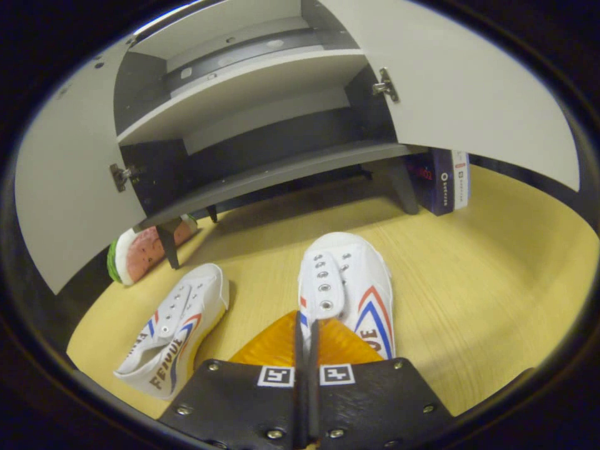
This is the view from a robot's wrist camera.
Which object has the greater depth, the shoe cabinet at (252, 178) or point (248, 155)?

Point (248, 155)

